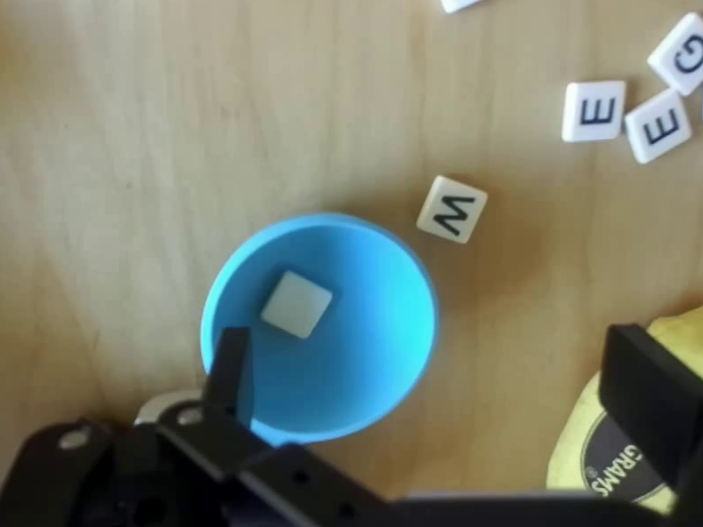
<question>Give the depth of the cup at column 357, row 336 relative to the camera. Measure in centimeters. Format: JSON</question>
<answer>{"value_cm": 21.7}</answer>
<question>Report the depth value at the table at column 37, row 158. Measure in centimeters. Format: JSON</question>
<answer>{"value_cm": 19.2}</answer>
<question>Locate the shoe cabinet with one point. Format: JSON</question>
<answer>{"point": null}</answer>
